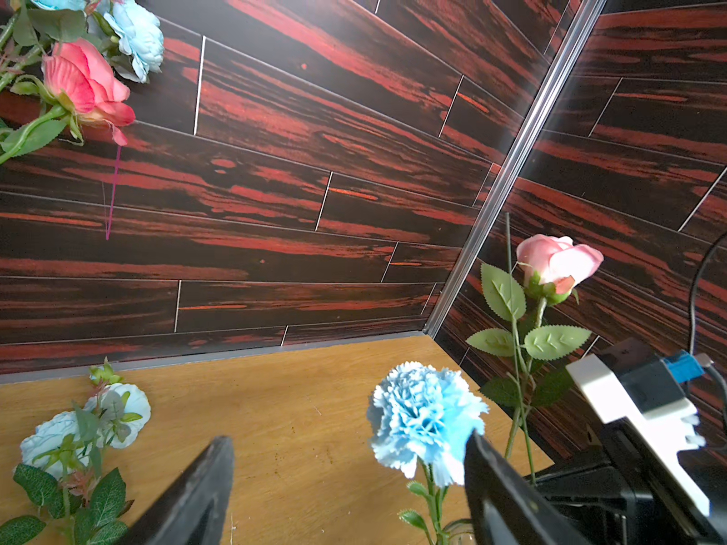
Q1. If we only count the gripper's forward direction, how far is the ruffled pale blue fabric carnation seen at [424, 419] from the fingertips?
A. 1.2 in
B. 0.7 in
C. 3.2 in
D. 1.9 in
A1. D

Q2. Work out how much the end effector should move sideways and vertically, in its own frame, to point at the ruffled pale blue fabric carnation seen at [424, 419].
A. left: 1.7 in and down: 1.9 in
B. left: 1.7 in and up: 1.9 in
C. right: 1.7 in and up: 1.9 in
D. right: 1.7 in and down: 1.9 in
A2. D

